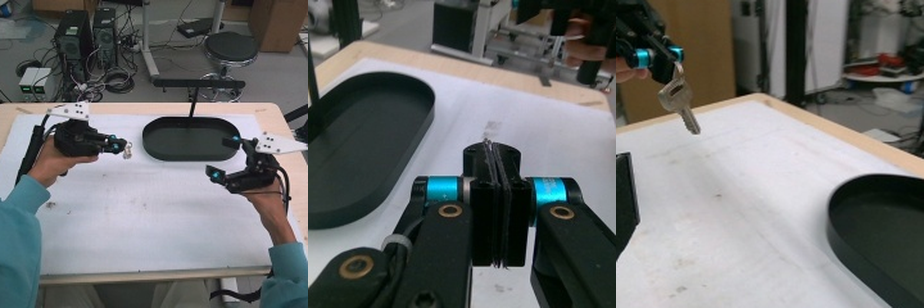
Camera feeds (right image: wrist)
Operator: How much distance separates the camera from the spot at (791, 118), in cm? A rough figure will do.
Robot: ~64cm
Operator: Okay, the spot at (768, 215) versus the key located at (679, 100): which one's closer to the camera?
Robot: the key located at (679, 100)
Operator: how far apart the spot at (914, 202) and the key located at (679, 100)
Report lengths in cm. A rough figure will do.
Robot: ~30cm
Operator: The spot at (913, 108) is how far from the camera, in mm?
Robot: ~2515mm
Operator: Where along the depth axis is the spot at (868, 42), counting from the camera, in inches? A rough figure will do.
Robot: ~119in
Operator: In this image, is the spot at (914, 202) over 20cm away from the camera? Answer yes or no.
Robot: yes
